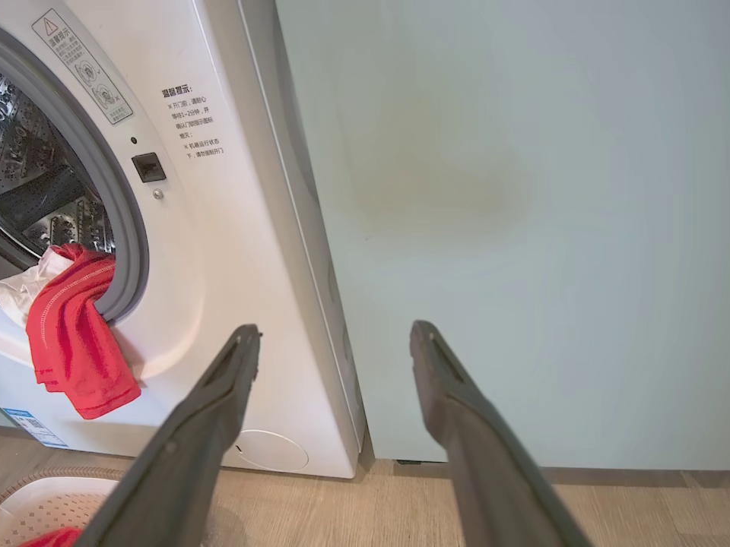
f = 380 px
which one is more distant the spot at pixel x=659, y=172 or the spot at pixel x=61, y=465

spot at pixel x=61, y=465

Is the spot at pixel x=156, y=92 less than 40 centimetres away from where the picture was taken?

Yes.

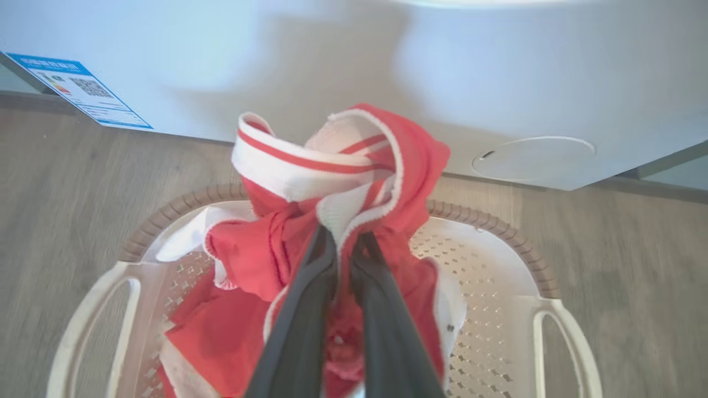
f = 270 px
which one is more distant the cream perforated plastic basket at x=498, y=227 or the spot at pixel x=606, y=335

spot at pixel x=606, y=335

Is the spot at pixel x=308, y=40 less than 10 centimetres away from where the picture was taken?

No.

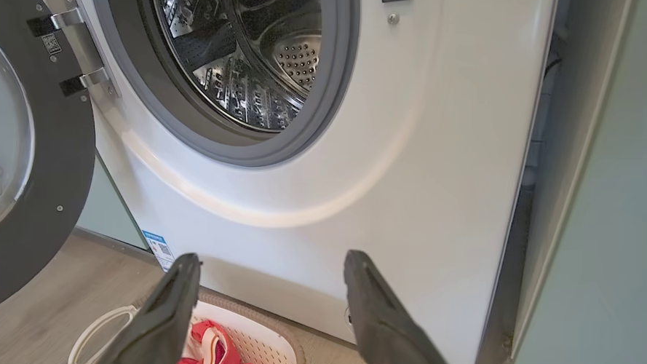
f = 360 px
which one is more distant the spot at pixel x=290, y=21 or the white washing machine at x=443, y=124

spot at pixel x=290, y=21

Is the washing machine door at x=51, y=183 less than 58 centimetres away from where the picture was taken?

Yes.

